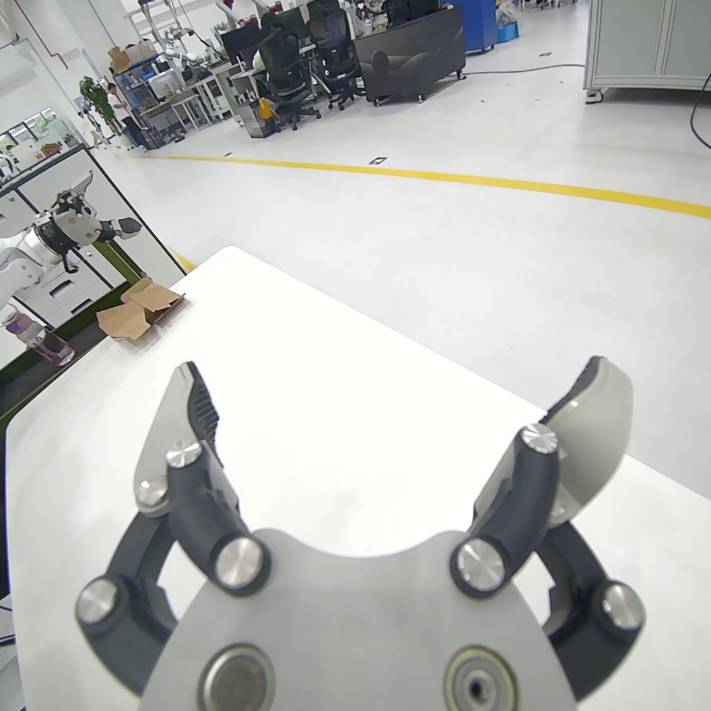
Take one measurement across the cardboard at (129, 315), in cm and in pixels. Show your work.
Real size ≈ 13.0 cm
Edge pixels: (107, 333), (165, 288)
Size in the image = √((165 - 107)² + (333 - 288)²) = 73 px
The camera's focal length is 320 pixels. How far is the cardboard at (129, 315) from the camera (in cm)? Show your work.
Distance = focal length × real size / size in the image = 320 × 13.0 / 73 = 57.0 cm
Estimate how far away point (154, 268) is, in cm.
134.6
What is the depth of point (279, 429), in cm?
39.6
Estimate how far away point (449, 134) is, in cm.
247.1
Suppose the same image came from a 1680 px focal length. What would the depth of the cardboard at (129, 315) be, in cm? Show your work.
Distance = focal length × real size / size in the image = 1680 × 13.0 / 73 = 299.2 cm
